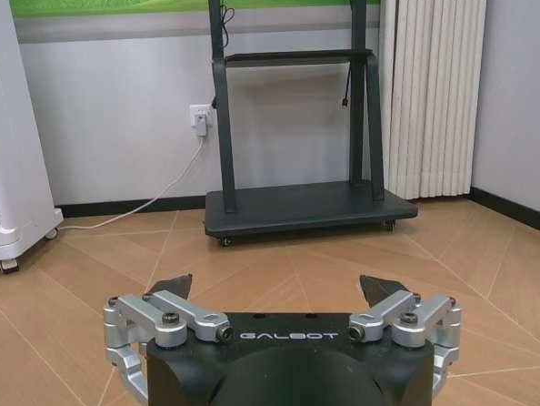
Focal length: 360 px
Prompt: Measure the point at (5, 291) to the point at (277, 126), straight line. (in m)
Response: 1.08 m

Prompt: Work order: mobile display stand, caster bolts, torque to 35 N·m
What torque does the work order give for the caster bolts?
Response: 35 N·m

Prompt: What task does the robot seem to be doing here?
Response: No clear task, just facing a wheeled stand

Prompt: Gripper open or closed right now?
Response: The gripper is open, with its fingers spread apart.

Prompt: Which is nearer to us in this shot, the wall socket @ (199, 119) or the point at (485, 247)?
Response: the point at (485, 247)

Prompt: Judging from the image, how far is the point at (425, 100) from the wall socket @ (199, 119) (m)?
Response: 0.88 m

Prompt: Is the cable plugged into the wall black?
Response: No, the cable plugged into the wall is white.

